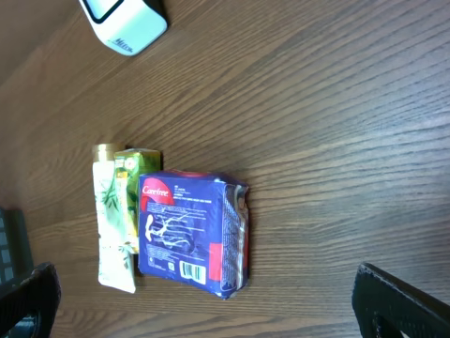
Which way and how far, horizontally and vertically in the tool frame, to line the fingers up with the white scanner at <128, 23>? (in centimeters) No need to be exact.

10 cm left; 8 cm up.

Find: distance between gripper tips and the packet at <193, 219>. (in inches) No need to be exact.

9 in.

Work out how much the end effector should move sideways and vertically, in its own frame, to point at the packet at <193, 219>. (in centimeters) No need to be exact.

1 cm left; 11 cm down.

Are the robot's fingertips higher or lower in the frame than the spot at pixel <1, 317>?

Higher.

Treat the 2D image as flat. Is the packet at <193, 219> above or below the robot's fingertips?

Above.

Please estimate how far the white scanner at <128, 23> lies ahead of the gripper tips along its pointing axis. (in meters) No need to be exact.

0.36 m.

